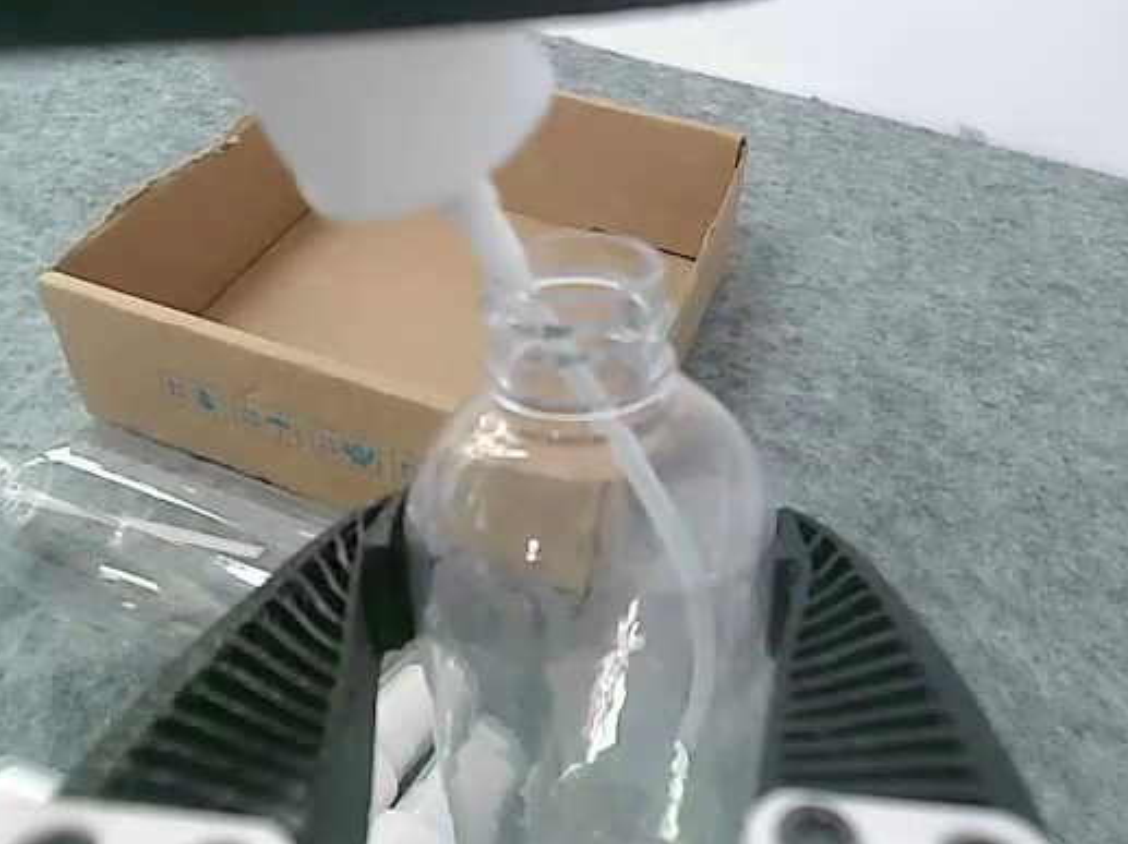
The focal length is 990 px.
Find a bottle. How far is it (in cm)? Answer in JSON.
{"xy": [592, 515], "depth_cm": 10.7}
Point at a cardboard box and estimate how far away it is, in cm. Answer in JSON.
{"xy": [262, 315], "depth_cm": 32.4}
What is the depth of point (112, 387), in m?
0.265
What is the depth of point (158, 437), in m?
0.273
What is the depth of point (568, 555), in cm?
10.8
